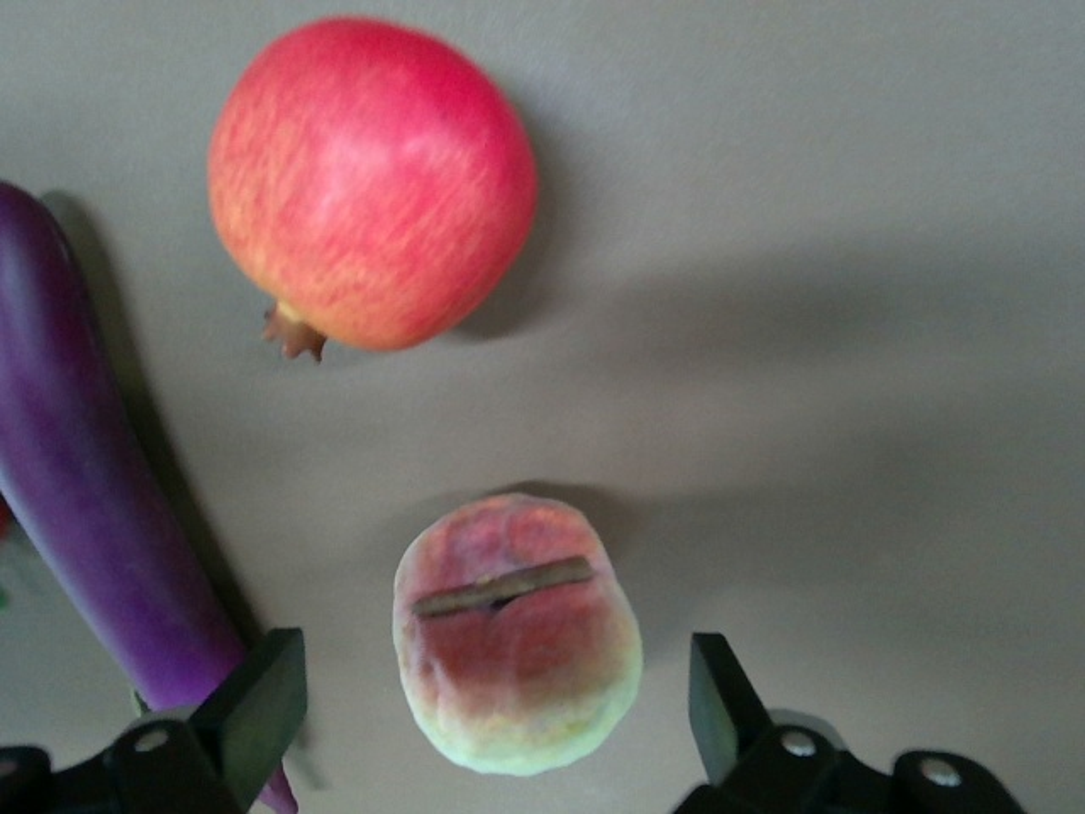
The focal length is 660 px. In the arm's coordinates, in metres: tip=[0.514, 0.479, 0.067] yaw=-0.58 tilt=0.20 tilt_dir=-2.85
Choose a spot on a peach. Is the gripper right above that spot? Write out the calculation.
Peach: at (517, 636)
Going straight down, the gripper lands at: (507, 634)
Offset right in the picture ≈ 0.003 m
Offset up in the picture ≈ -0.001 m
Picture right, in the arm's axes = (cos(yaw), sin(yaw)) = (cos(-0.58), sin(-0.58)) = (0.836, -0.548)
Picture up, in the arm's axes = (-sin(yaw), cos(yaw)) = (0.548, 0.836)
Move = offset right * picture right + offset up * picture up = 0.003 * (0.836, -0.548) + (-0.001) * (0.548, 0.836) = (0.002, -0.002) m
Goal = tip + move = (0.514, 0.479) + (0.002, -0.002) = (0.516, 0.477) m
Distance to move = sqrt(0.002^2 + (-0.002)^2) = 0.003 m
Lined up (within 0.02 m)? 0.003 < 0.02, so yes
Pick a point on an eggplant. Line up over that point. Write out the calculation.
Eggplant: at (94, 492)
Going straight down, the gripper lands at: (507, 634)
Offset right in the picture ≈ -0.138 m
Offset up in the picture ≈ 0.022 m
Picture right, in the arm's axes = (cos(yaw), sin(yaw)) = (cos(-0.58), sin(-0.58)) = (0.836, -0.548)
Picture up, in the arm's axes = (-sin(yaw), cos(yaw)) = (0.548, 0.836)
Move = offset right * picture right + offset up * picture up = -0.138 * (0.836, -0.548) + 0.022 * (0.548, 0.836) = (-0.103, 0.094) m
Goal = tip + move = (0.514, 0.479) + (-0.103, 0.094) = (0.411, 0.573) m
Distance to move = sqrt((-0.103)^2 + 0.094^2) = 0.139 m
Lined up already (within 0.02 m)? 0.139 >= 0.02, so no
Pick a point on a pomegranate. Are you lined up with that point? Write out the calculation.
Pomegranate: at (375, 185)
Going straight down, the gripper lands at: (507, 634)
Offset right in the picture ≈ -0.023 m
Offset up in the picture ≈ 0.110 m
Picture right, in the arm's axes = (cos(yaw), sin(yaw)) = (cos(-0.58), sin(-0.58)) = (0.836, -0.548)
Picture up, in the arm's axes = (-sin(yaw), cos(yaw)) = (0.548, 0.836)
Move = offset right * picture right + offset up * picture up = -0.023 * (0.836, -0.548) + 0.110 * (0.548, 0.836) = (0.041, 0.105) m
Goal = tip + move = (0.514, 0.479) + (0.041, 0.105) = (0.555, 0.584) m
Distance to move = sqrt(0.041^2 + 0.105^2) = 0.113 m
Lined up (within 0.02 m)? 0.113 >= 0.02, so no
